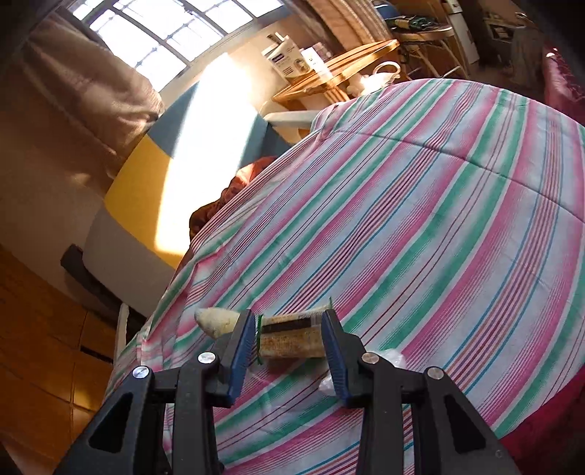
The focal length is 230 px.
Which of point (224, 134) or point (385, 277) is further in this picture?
point (224, 134)

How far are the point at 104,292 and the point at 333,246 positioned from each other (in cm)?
131.4

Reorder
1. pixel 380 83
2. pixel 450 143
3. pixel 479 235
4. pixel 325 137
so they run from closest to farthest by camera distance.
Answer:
pixel 479 235 < pixel 450 143 < pixel 325 137 < pixel 380 83

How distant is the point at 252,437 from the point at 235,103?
1.03 metres

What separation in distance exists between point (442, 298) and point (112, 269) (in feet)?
4.05

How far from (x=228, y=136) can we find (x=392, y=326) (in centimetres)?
89.0

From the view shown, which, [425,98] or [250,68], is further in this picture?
[250,68]

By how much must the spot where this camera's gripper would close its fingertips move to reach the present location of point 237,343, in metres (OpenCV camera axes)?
(-0.022, 0.000, -0.044)

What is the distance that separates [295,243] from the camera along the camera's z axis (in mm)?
319

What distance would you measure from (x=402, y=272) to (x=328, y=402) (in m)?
0.14

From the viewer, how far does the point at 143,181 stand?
30.26 inches

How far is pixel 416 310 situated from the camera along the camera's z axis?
17.1 cm

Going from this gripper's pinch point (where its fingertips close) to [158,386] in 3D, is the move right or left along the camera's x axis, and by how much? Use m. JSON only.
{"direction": "left", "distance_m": 0.048}

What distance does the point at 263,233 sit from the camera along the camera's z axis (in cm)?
37.7

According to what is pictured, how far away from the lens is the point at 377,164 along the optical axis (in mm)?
293

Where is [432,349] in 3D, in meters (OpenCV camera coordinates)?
(0.117, 0.077, 0.142)

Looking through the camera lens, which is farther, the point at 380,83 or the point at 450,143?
the point at 380,83

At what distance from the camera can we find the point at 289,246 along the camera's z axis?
32.3 cm

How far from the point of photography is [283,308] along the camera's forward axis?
10.57 inches

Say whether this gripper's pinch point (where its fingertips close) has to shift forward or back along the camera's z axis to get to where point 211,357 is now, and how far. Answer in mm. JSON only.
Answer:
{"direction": "back", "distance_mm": 54}

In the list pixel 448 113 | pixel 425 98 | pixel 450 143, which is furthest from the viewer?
pixel 425 98

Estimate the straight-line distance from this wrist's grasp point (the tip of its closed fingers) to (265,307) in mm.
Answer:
166

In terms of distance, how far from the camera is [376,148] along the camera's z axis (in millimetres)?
310

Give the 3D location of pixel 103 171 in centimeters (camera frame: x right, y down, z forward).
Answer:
(-96.2, -43.9, 81.4)

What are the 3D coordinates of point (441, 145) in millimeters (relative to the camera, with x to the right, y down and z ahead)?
(214, -151, 229)

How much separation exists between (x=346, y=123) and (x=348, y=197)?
23.4cm

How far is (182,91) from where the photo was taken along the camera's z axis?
2.750 feet
